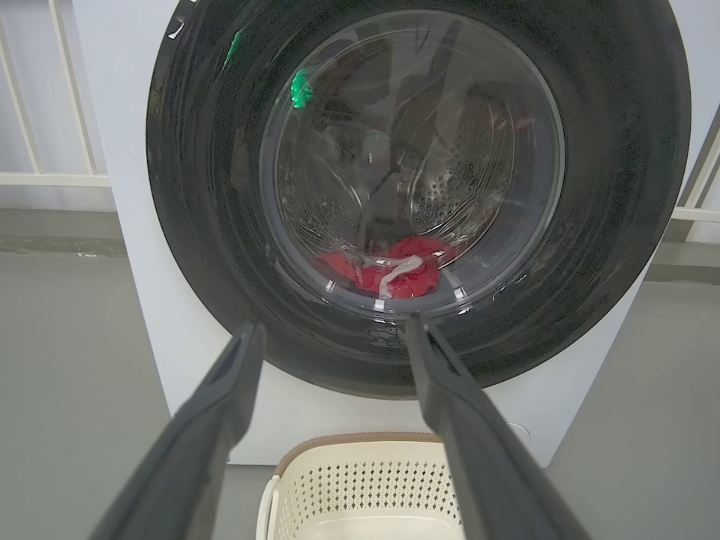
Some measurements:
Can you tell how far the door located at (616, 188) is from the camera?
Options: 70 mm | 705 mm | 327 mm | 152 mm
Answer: 327 mm
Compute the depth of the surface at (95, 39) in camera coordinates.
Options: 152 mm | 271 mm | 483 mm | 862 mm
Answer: 271 mm
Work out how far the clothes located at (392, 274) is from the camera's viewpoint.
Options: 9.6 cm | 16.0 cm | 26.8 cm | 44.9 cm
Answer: 44.9 cm
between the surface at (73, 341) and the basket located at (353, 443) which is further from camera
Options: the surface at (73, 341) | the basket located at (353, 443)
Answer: the surface at (73, 341)
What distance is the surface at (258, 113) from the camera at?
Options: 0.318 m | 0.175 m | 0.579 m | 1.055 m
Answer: 0.318 m
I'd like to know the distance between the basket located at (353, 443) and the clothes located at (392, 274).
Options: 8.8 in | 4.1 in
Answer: 8.8 in
